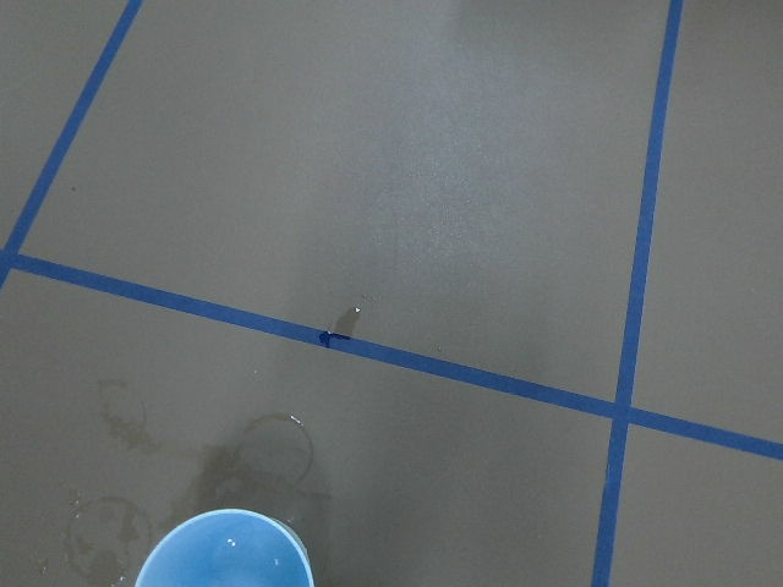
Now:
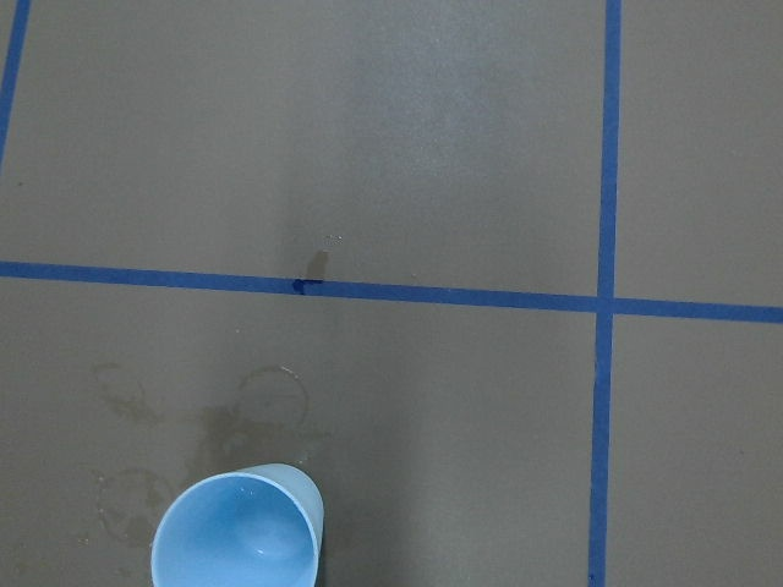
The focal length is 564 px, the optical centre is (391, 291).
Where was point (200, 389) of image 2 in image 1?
[204, 424]
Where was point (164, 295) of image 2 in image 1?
[189, 323]
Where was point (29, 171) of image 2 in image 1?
[85, 181]
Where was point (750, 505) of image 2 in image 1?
out of view
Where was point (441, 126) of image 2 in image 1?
[486, 215]
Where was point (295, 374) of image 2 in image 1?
[304, 427]
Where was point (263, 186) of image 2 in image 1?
[309, 237]
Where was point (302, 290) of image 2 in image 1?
[328, 343]
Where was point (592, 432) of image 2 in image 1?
[596, 540]
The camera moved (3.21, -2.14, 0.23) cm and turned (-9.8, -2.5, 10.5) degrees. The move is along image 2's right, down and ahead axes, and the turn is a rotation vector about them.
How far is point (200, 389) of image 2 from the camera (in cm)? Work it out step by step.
Same point in image 1: (204, 424)
Lens distortion: small
Corrected for the turn = (204, 424) rotated by (9.8, 2.5, -10.5) degrees = (253, 353)
Shift in x = 253 - 200 = 53 px
Pixels from centre = 253 - 391 = -138 px
Depth = (focal length · move right - pixels from centre · move ahead) / shift = (564 · 3.21 - (-138) · 0.23) / 53 = (1810.44 - (-31.74)) / 53 = 1842.18 / 53 = 34.8 cm
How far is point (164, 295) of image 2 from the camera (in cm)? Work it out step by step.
Same point in image 1: (189, 323)
Lens distortion: small
Corrected for the turn = (189, 323) rotated by (9.8, 2.5, -10.5) degrees = (217, 261)
Shift in x = 217 - 164 = 53 px
Pixels from centre = 217 - 391 = -174 px
Depth = (focal length · move right - pixels from centre · move ahead) / shift = (564 · 3.21 - (-174) · 0.23) / 53 = (1810.44 - (-40.02)) / 53 = 1850.46 / 53 = 34.9 cm
